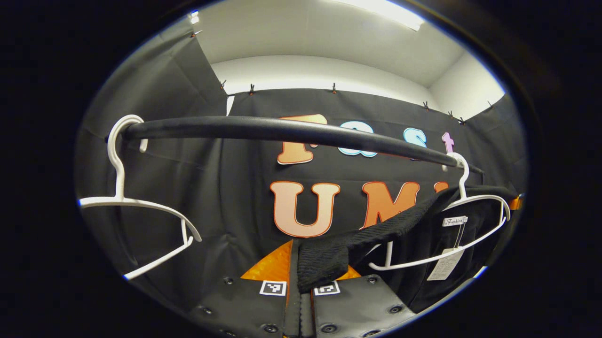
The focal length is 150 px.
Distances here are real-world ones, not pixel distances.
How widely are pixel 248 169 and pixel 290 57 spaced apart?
6.716 feet

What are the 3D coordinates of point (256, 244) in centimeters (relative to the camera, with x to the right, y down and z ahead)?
(-23.2, 43.5, 68.0)

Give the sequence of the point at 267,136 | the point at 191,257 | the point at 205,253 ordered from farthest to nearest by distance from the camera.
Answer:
the point at 205,253
the point at 191,257
the point at 267,136

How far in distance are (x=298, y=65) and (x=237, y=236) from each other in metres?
2.23

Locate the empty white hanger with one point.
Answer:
[136, 211]

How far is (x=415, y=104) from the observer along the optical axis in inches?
30.87

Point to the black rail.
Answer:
(292, 131)

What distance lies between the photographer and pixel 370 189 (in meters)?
0.65

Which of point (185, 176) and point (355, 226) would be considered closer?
point (185, 176)

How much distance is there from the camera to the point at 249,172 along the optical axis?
76.3cm

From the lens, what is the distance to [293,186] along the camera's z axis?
692 mm

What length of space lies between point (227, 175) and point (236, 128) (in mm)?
704

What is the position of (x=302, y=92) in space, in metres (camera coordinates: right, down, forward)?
(0.014, -0.653, 0.952)

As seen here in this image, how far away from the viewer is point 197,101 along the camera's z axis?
58.3cm

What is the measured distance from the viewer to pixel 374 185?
65.2 centimetres

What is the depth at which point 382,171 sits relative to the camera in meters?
0.67

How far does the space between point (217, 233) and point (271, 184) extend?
0.39 m

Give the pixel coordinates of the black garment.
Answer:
(376, 230)

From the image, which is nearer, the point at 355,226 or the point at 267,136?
the point at 267,136

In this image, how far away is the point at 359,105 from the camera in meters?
0.86
